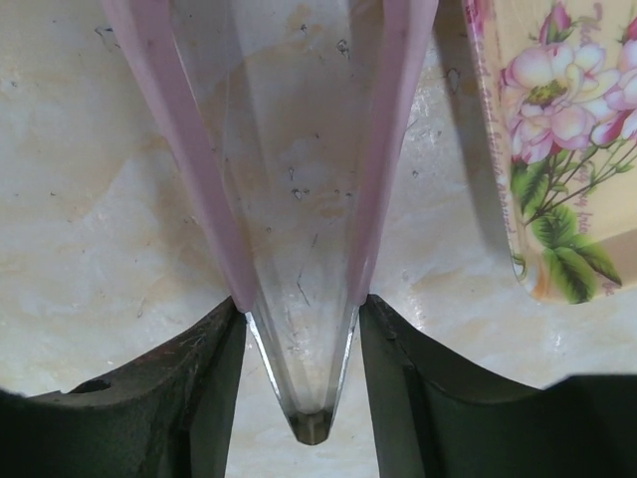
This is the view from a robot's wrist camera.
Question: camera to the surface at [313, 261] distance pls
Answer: about 5.6 inches

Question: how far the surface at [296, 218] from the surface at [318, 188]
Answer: about 0.5 inches

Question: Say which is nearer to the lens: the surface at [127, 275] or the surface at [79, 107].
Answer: the surface at [79, 107]

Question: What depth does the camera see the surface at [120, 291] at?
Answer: about 5.6 inches

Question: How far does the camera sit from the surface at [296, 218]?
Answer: about 5.2 inches

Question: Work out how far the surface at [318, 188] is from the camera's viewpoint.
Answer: about 5.0 inches

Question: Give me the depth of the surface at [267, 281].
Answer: about 5.8 inches

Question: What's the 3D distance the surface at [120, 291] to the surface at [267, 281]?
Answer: about 1.9 inches

